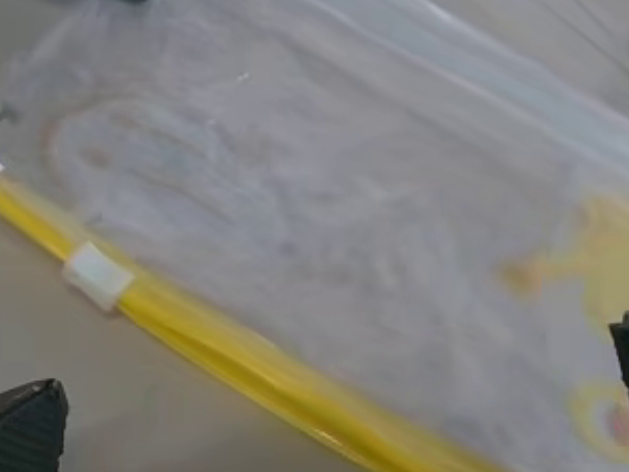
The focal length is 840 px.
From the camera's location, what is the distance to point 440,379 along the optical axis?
154 millimetres

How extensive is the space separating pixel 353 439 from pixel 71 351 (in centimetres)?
4.9

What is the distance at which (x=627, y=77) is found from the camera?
0.267m

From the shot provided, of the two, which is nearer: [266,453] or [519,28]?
[266,453]

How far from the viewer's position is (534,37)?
10.23 inches

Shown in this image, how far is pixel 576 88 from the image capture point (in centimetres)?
24.8

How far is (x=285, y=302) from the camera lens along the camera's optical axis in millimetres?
151

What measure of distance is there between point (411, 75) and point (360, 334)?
0.088 m

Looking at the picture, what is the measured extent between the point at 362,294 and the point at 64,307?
0.056 metres

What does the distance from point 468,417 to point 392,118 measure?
0.263 ft

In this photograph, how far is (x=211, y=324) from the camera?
143 mm

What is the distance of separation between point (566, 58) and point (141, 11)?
0.427ft

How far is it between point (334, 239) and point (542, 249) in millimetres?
52

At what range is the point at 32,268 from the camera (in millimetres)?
139

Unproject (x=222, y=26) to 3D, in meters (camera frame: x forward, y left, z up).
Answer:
(0.204, 0.022, 0.050)

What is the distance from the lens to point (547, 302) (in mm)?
179

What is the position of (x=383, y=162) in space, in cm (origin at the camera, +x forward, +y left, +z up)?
(19.0, -1.5, 1.6)

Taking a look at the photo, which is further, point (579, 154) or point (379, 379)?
point (579, 154)

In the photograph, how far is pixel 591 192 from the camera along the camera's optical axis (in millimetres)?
214

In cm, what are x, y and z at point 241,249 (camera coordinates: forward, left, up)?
(15.8, 1.4, -0.3)

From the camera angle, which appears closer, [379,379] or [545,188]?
[379,379]
